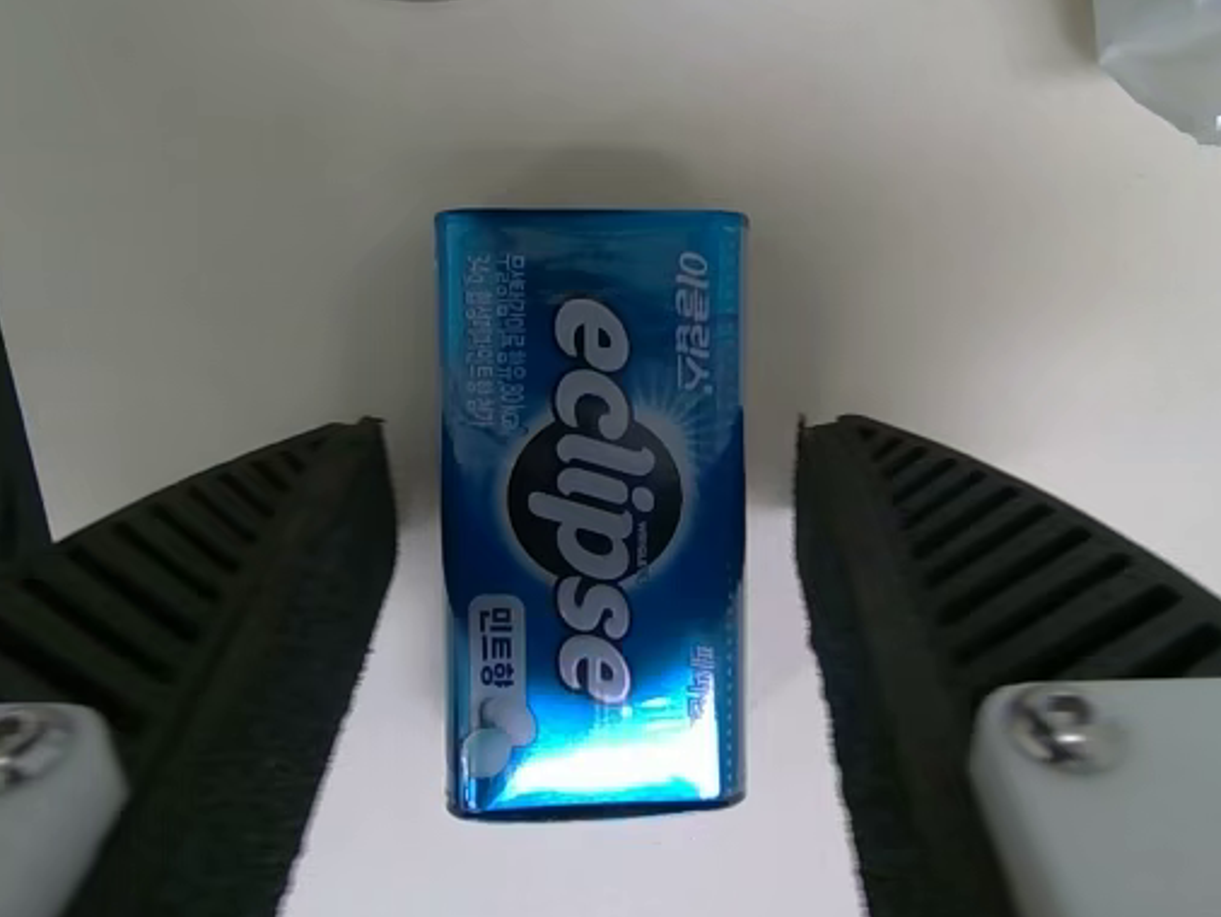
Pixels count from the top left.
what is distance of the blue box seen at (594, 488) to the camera Around 10.6 cm
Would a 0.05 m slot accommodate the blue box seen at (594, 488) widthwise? Yep
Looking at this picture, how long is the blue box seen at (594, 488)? Around 6.8 cm
